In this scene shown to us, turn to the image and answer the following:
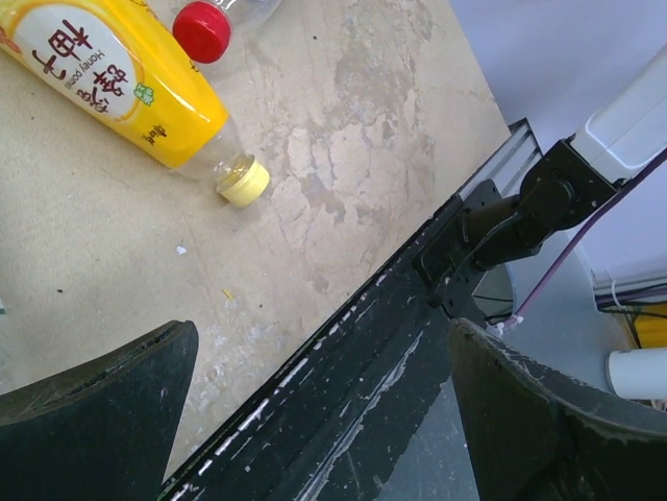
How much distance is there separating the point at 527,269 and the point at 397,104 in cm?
26.9

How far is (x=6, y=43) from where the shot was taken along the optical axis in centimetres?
20.3

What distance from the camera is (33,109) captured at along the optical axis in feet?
0.762

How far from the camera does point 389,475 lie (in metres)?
0.323

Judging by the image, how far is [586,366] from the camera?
60.7cm

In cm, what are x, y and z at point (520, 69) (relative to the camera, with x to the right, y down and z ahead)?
(26.7, -25.8, 63.4)

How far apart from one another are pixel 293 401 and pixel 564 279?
0.493m

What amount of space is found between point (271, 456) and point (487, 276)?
308 millimetres

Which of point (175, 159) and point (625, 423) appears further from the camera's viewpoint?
point (175, 159)

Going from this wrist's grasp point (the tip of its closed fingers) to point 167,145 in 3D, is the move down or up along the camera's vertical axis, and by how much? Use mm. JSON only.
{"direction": "up", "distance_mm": 81}

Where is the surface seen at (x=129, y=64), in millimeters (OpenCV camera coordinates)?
(-96, -88, 213)

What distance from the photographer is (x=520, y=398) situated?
3.51 inches

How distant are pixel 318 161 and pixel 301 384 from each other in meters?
0.173

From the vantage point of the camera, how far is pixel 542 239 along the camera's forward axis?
39.1 cm

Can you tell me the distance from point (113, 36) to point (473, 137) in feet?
1.477

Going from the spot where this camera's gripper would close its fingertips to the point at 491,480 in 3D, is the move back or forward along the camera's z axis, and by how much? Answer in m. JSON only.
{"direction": "back", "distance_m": 0.042}

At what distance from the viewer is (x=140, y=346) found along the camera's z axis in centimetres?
11.3

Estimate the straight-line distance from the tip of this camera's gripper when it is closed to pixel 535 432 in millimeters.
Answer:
79

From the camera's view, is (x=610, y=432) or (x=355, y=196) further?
(x=355, y=196)

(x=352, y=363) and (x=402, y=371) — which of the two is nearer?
(x=352, y=363)

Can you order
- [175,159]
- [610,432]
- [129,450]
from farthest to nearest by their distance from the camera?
1. [175,159]
2. [129,450]
3. [610,432]

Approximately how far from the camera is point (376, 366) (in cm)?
34.5

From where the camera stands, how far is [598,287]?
2.278 ft

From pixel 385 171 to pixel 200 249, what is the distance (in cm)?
20.6

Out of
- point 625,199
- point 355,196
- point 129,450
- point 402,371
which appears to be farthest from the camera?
point 625,199

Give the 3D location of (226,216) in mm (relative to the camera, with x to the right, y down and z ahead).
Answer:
(-69, -22, 294)

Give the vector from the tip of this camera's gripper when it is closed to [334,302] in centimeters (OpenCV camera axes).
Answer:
(0.5, 1.3, 19.0)
